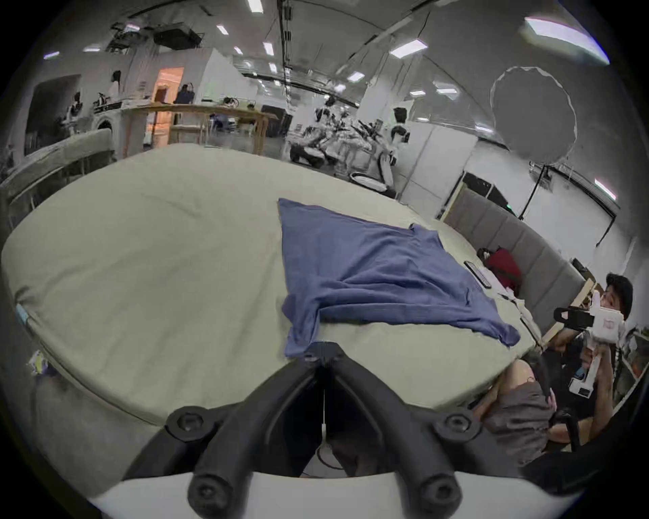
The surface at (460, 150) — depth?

85.5 inches

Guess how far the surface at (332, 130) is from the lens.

126.1 inches

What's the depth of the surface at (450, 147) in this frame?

92.2 inches

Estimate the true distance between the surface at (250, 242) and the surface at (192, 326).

6.9 inches

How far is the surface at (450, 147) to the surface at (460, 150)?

9.0 inches

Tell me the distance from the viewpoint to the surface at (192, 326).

6.2 inches

